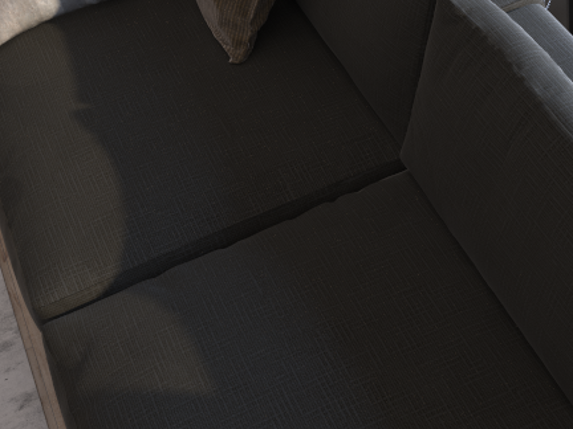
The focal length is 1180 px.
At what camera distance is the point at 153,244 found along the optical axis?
6.73 ft

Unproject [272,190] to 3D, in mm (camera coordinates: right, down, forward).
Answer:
(-24, -44, 2087)

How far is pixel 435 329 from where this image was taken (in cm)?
180

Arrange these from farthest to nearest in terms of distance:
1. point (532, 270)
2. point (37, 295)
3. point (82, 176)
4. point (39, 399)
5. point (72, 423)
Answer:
1. point (39, 399)
2. point (82, 176)
3. point (37, 295)
4. point (72, 423)
5. point (532, 270)

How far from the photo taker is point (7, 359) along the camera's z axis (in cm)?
239

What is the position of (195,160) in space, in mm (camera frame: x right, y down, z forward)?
(-162, -98, 2140)

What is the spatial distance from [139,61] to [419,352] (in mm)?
912

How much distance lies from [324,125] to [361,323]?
0.47m

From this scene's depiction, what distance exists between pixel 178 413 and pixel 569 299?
1.98ft

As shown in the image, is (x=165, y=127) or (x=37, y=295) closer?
(x=37, y=295)

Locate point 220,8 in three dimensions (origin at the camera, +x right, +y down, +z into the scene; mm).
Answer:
(-127, -399, 2274)

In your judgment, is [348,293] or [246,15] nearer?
[348,293]

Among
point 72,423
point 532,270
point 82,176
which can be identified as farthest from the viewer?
point 82,176

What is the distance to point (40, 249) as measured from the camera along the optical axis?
6.84 ft

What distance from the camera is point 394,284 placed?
1.87 m

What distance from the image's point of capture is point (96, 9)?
97.8 inches

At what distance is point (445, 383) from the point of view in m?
1.73

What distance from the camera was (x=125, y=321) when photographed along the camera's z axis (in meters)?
1.93

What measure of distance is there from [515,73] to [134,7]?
3.42 feet

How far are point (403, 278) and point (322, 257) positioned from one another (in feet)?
0.47

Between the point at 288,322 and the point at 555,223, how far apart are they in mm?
473

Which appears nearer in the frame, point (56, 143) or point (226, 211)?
point (226, 211)

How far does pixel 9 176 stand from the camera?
222 centimetres
